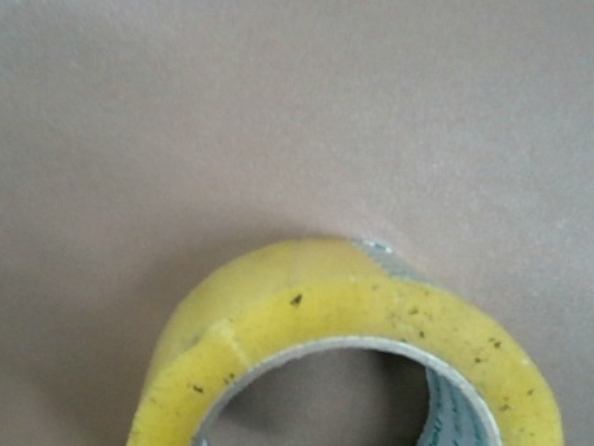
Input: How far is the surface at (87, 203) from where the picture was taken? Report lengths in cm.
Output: 17cm
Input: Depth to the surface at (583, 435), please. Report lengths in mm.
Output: 205mm
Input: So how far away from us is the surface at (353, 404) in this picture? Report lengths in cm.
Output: 19cm
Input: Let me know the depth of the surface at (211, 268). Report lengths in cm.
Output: 18cm
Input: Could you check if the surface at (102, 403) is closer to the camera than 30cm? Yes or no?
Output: yes
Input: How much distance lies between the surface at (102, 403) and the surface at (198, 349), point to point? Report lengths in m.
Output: 0.07m
